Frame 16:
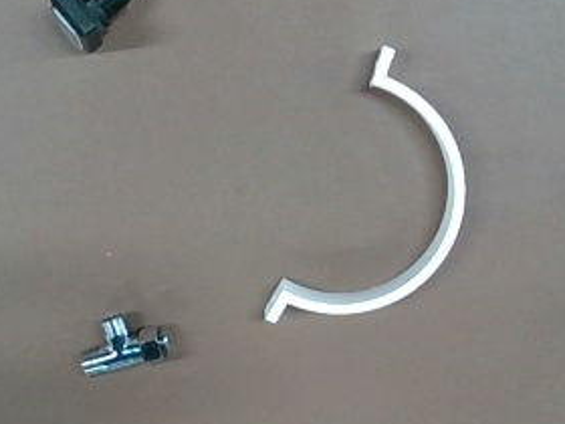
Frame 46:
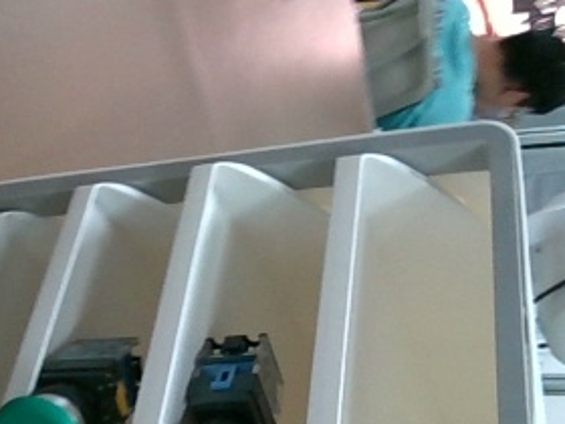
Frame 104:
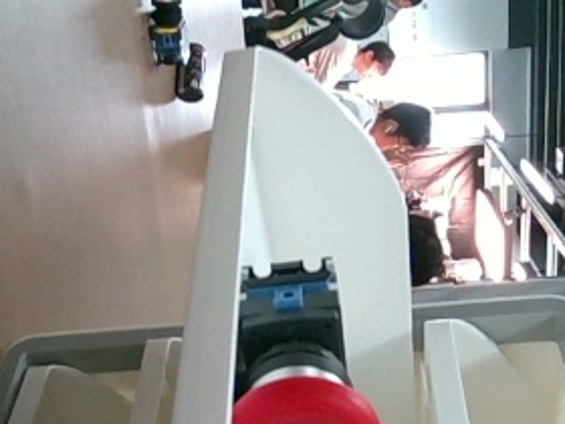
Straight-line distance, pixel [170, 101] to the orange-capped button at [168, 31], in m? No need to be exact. The segment joining pixel [170, 101] and the orange-capped button at [168, 31] has a length of 0.10 metres.
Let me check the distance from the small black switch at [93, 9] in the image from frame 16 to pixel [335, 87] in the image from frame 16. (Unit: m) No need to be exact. The estimated distance from pixel [335, 87] in the image from frame 16 to the small black switch at [93, 9] in the image from frame 16 is 0.16 metres.
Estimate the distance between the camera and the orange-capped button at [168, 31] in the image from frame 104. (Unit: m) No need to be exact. The orange-capped button at [168, 31] in the image from frame 104 lies at roughly 0.73 metres from the camera.
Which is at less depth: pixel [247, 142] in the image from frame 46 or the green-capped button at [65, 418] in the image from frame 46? Out of pixel [247, 142] in the image from frame 46 and the green-capped button at [65, 418] in the image from frame 46, closest to the camera is the green-capped button at [65, 418] in the image from frame 46.
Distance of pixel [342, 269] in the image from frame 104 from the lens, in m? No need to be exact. The camera is separated from pixel [342, 269] in the image from frame 104 by 0.33 metres.
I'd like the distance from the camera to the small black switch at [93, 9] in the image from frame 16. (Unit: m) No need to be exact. The small black switch at [93, 9] in the image from frame 16 sits 0.48 metres from the camera.
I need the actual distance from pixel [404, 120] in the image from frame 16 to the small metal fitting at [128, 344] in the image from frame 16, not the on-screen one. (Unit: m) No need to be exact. Pixel [404, 120] in the image from frame 16 and the small metal fitting at [128, 344] in the image from frame 16 sit about 0.24 metres from each other.
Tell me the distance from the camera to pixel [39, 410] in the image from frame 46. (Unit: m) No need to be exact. Along the camera's viewing axis, pixel [39, 410] in the image from frame 46 is 0.29 metres out.
